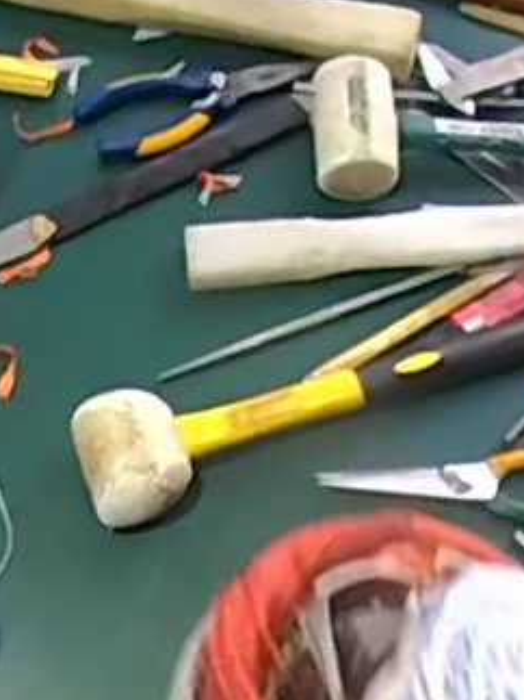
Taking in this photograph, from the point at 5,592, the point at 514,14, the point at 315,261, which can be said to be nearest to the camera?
the point at 5,592

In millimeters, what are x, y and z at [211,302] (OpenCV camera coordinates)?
(-29, -27, 686)

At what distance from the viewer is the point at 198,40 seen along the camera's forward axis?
0.757 meters

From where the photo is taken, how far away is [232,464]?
0.626 m

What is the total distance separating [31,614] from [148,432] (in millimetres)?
102

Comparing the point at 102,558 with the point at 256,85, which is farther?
the point at 256,85

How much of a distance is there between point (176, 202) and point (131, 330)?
0.084 meters

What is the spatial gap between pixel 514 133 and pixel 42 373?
0.313 m

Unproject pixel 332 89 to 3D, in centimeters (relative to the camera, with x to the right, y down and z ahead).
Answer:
(4.2, -15.3, 70.5)

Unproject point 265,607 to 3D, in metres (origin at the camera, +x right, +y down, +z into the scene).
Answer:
(0.001, 0.088, 0.423)

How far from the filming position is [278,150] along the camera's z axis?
0.730m

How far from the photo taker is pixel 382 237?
68.6 centimetres

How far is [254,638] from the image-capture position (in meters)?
0.415

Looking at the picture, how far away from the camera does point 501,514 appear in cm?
63.5

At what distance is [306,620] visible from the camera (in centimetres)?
42.1

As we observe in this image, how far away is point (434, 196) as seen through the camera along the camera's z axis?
727 mm

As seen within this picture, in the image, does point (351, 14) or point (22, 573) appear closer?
point (22, 573)

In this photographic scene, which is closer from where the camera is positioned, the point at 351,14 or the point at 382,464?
the point at 382,464

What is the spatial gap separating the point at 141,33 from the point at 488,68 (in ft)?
0.730

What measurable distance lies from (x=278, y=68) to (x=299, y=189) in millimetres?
84

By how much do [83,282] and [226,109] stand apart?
141 millimetres

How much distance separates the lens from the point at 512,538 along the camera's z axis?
2.074 ft

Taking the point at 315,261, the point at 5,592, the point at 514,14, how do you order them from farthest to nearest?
the point at 514,14, the point at 315,261, the point at 5,592
